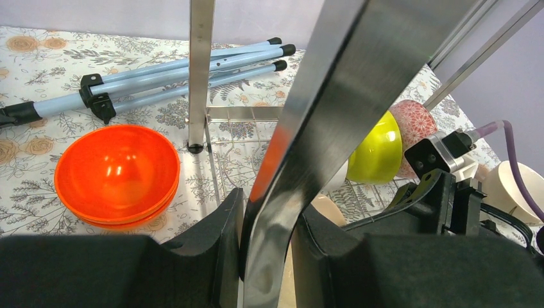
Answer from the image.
Operator: Give me the fingertip distance to the red patterned bowl located at (x=414, y=119). Reply in plain English.
Robot: The distance from the fingertips to the red patterned bowl located at (x=414, y=119) is 279 millimeters.
Operator: Approach-axis distance from fingertips to the orange bowl located at (x=118, y=167), please. Reply in plain English.
Robot: Along the gripper's pointing direction, the orange bowl located at (x=118, y=167) lies ahead of the fingertips by 101 millimeters.
Operator: Looking at the image, is the orange bowl located at (x=118, y=167) situated on the gripper's left or right? Reply in plain English.
Robot: Relative to the gripper, the orange bowl located at (x=118, y=167) is on the left.
